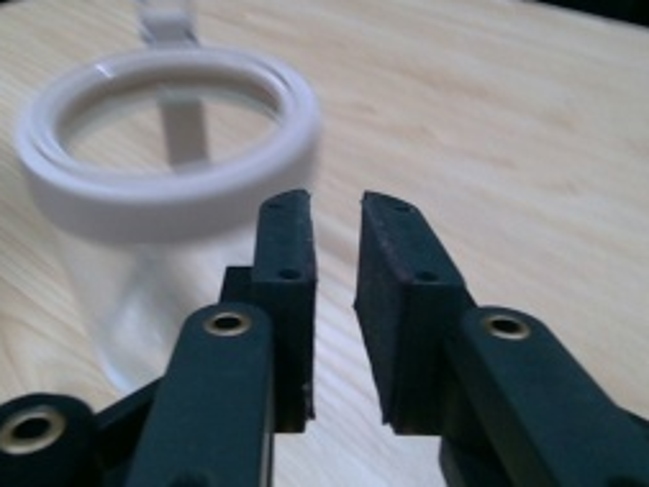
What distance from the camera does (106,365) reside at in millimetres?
190

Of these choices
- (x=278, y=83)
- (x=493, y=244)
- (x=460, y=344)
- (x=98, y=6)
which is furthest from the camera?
(x=98, y=6)

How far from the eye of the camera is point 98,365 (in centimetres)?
19.2

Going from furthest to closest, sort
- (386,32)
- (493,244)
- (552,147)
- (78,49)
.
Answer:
1. (386,32)
2. (78,49)
3. (552,147)
4. (493,244)

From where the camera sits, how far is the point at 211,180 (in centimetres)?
12.2

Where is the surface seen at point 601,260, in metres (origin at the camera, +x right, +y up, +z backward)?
(0.115, -0.007, -0.241)

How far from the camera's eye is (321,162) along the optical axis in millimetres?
287

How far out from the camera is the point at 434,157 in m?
0.293

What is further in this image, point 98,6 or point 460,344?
point 98,6

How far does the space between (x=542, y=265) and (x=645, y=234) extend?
0.181 ft

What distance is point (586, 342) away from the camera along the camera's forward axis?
8.24 inches

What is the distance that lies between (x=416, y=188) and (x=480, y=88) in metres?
0.116

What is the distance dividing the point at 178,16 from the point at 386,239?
0.125m

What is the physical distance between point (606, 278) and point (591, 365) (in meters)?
0.047

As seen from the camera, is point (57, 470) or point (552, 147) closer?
point (57, 470)

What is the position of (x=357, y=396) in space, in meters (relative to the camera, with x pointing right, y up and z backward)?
(0.011, -0.050, -0.188)

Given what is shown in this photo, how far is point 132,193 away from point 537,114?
27.5cm

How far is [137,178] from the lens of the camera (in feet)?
0.394

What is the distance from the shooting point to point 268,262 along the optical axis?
0.081 m

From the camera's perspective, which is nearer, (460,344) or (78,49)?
(460,344)

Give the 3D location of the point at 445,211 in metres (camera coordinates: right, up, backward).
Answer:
(0.055, 0.015, -0.261)

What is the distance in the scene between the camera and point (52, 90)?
0.150 metres
